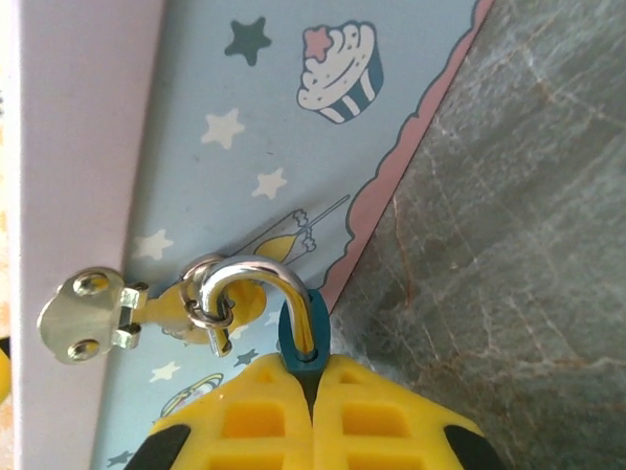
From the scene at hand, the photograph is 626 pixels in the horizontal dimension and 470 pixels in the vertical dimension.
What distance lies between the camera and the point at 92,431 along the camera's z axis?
98mm

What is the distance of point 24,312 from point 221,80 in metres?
0.05

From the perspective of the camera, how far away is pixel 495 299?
7.8 centimetres

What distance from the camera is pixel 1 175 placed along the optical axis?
2.114 feet

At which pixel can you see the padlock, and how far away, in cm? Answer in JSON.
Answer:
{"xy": [294, 338], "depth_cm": 8.7}

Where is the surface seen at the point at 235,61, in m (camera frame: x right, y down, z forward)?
(-0.012, -0.027, 0.063)

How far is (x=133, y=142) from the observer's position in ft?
0.21

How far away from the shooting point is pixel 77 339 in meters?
0.08

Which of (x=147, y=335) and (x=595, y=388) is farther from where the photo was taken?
(x=147, y=335)

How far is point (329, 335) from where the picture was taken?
0.09 m

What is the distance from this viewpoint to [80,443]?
0.10 m

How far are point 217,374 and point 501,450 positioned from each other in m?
0.07

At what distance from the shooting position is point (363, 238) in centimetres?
10.3

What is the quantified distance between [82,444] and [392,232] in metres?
0.09

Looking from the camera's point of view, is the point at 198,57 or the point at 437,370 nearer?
the point at 198,57

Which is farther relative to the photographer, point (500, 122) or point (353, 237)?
point (353, 237)

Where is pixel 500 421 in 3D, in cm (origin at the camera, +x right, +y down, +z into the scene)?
(3.6, 3.6, 7.8)

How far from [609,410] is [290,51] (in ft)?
0.25
